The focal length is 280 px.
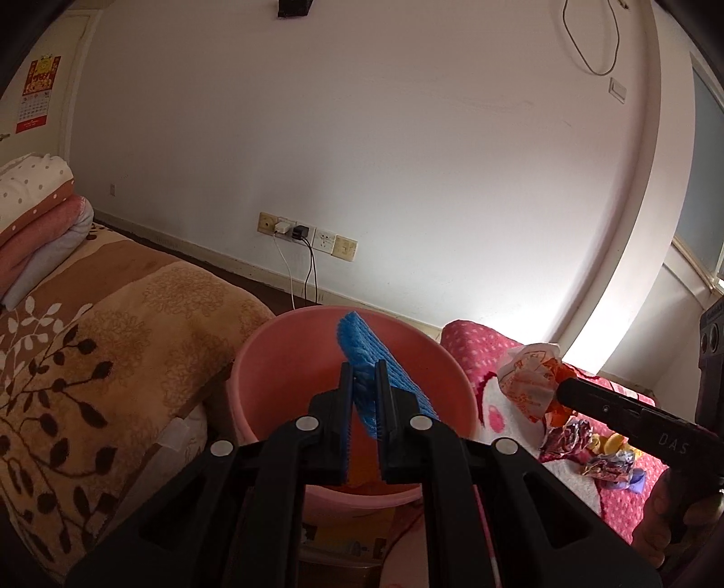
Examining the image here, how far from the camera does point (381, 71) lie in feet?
2.368

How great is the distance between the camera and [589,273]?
0.865 meters

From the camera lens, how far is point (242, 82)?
2.643 ft

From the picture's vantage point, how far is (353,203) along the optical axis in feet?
3.222

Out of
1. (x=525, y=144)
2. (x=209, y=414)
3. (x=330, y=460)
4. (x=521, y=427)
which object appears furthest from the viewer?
(x=525, y=144)

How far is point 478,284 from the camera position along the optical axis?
1.020 m

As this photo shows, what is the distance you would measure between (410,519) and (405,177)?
0.944 m

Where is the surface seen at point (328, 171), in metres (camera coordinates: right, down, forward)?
(-0.126, -0.463, 0.941)

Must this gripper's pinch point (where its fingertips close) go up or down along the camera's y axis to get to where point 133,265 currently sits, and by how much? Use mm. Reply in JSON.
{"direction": "up", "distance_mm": 77}

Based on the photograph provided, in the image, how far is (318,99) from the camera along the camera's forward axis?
0.811 metres

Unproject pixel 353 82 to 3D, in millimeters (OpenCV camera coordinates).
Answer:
(-34, -752, 760)

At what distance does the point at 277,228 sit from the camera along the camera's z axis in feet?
3.412

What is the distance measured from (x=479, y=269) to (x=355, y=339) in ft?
3.169

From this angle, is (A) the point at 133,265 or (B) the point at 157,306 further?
(A) the point at 133,265

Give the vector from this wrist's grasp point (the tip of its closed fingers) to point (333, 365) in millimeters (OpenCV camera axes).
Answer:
(-37, 49, 208)

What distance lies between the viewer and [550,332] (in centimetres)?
103.5

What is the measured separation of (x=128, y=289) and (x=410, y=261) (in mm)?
930

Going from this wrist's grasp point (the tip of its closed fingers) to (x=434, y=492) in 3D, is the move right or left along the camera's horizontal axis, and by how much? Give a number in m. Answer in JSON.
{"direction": "right", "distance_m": 0.016}

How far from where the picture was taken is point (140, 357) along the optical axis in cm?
18.7

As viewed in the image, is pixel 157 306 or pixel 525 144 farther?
pixel 525 144

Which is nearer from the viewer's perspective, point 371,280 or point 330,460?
point 330,460

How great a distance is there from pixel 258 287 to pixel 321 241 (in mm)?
378

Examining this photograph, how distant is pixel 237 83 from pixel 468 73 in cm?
89.5

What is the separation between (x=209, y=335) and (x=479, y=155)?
934 mm

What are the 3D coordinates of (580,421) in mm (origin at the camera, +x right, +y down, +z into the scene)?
(256, 146, 230)

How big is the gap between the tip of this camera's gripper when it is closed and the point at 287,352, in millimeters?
185

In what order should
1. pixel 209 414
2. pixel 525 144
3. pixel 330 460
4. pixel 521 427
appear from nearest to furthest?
pixel 330 460, pixel 521 427, pixel 209 414, pixel 525 144
